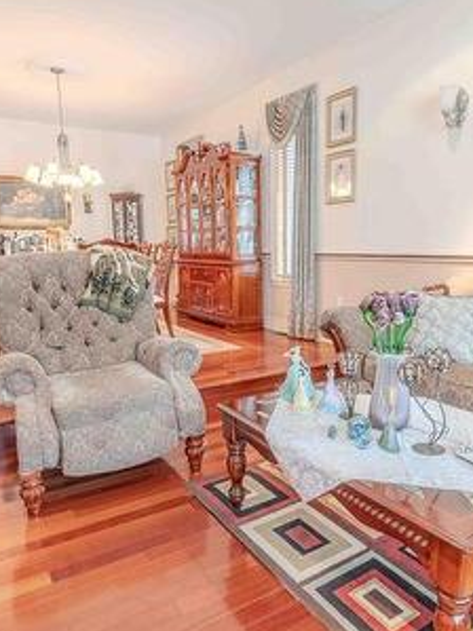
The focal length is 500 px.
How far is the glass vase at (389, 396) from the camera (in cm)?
155.6
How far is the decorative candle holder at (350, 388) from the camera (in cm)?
179.6
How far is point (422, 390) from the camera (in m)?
1.60
